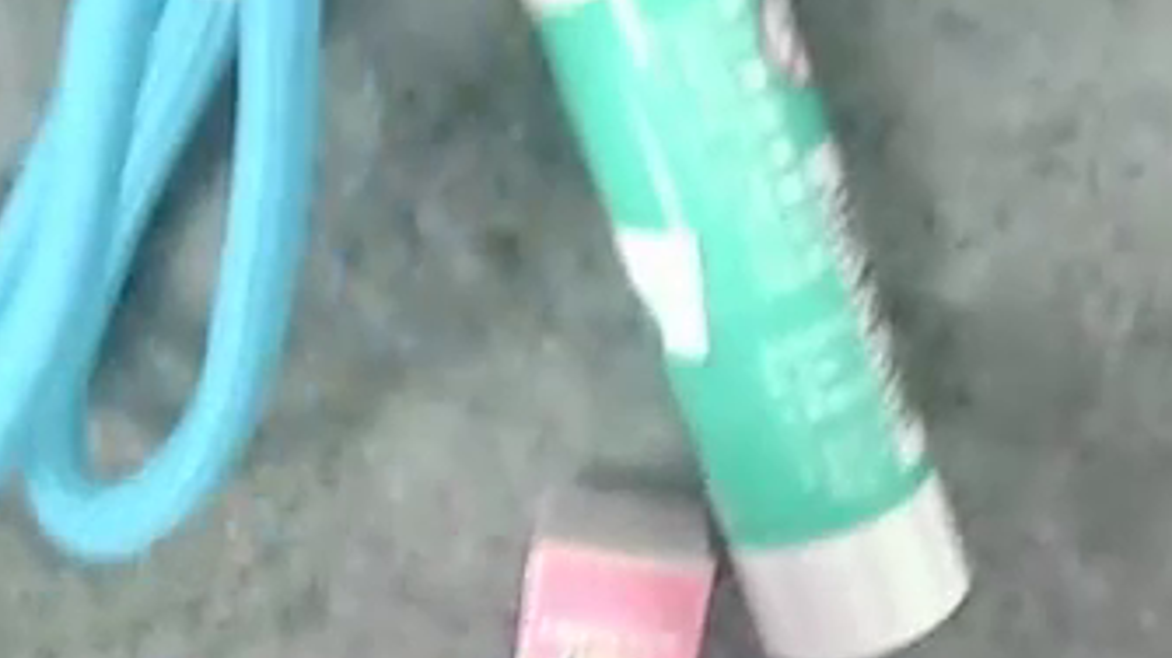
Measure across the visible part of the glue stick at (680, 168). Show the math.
True size: about 2.0 cm
Opposite edges: (601, 194), (824, 122)
Apparent size = sqrt((824 - 601)^2 + (194 - 122)^2) = 234 px
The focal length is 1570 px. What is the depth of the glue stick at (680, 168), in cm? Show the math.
Distance from the camera = focal length * true size / apparent size = 1570 * 2.0 / 234 = 13.4 cm
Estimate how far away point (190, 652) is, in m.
0.16
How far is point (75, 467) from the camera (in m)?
0.14
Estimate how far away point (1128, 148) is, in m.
0.15
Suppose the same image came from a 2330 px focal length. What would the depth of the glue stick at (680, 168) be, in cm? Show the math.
Distance from the camera = focal length * true size / apparent size = 2330 * 2.0 / 234 = 19.9 cm
